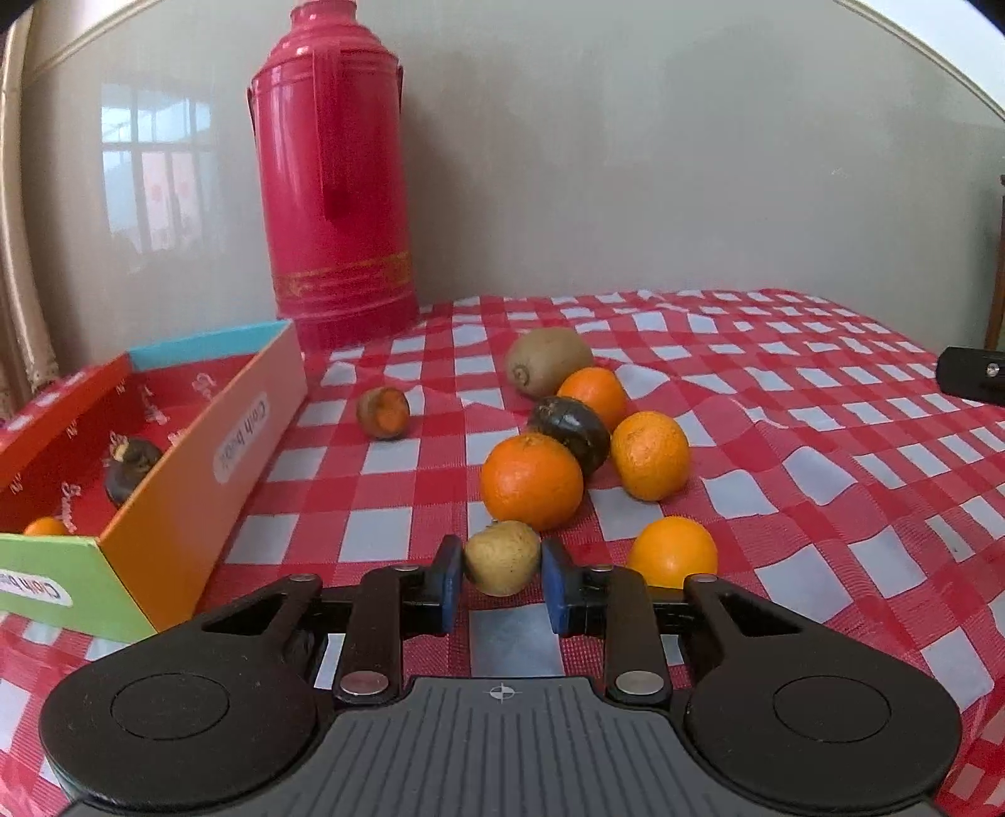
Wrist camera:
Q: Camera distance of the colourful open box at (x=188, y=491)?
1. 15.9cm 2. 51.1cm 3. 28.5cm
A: 1
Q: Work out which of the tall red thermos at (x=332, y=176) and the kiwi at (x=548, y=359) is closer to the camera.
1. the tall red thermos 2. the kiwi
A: 2
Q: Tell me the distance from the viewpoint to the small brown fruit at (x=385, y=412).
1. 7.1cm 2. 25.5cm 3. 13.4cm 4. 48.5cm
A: 2
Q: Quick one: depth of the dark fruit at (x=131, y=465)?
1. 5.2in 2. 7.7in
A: 2
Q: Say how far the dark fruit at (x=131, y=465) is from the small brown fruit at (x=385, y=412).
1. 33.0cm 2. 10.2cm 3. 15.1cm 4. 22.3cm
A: 3
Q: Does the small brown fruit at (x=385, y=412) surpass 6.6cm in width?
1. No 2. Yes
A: 1
